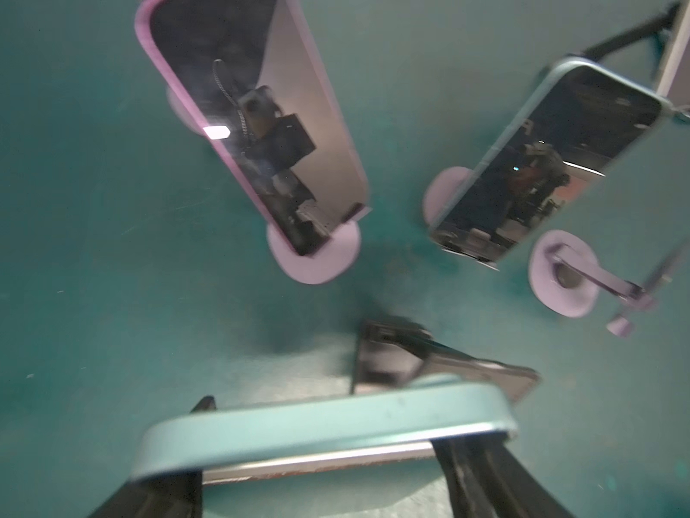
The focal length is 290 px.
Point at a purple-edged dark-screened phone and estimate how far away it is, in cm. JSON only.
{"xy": [234, 56], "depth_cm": 14.1}
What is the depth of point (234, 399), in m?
0.25
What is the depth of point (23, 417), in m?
0.23
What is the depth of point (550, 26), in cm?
36.0
